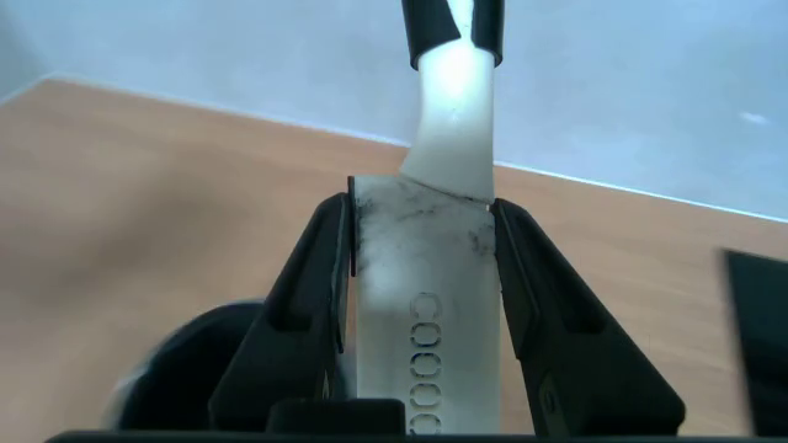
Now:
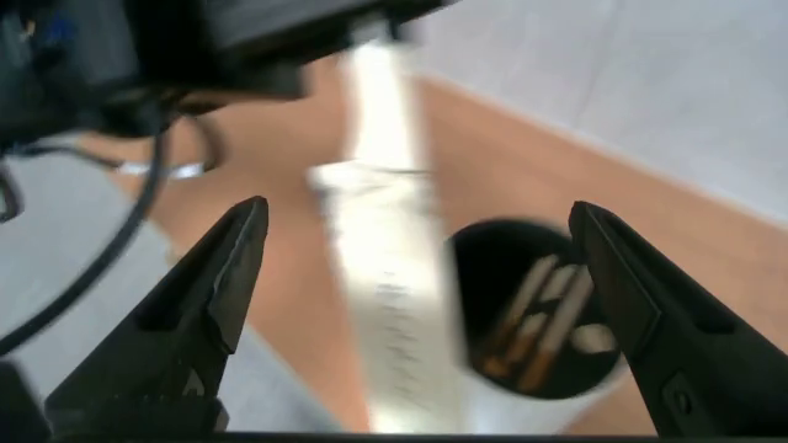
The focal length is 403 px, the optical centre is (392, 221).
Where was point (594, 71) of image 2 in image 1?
[371, 74]
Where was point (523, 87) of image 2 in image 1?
[316, 102]
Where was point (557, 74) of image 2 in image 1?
[340, 83]
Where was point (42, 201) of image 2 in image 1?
out of view
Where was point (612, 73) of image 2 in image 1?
[387, 73]
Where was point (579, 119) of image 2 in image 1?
[378, 123]
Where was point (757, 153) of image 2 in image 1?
[532, 125]
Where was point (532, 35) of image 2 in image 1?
[300, 47]
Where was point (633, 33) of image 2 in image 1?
[388, 31]
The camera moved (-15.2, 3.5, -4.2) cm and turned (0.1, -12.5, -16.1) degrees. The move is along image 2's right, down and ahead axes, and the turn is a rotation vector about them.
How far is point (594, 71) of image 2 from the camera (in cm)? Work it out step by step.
Match in image 1: (371, 74)
Lens distortion: small
With the camera's turn undone = (371, 74) rotated by (-0.1, 12.5, 16.1) degrees = (501, 84)
Shift in x = 501 - 594 = -93 px
Pixels from centre = 501 - 392 = 109 px
Depth = (focal length * move right - pixels from centre * move ahead) / shift = (403 * (-15.2) - 109 * (-4.2)) / (-93) = (-6125.6 - (-457.8)) / (-93) = -5667.8 / (-93) = 60.9 cm
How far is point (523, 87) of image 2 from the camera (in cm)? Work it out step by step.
Match in image 1: (316, 102)
Lens distortion: small
With the camera's turn undone = (316, 102) rotated by (-0.1, 12.5, 16.1) degrees = (439, 100)
Shift in x = 439 - 523 = -84 px
Pixels from centre = 439 - 392 = 47 px
Depth = (focal length * move right - pixels from centre * move ahead) / shift = (403 * (-15.2) - 47 * (-4.2)) / (-84) = (-6125.6 - (-197.4)) / (-84) = -5928.2 / (-84) = 70.6 cm
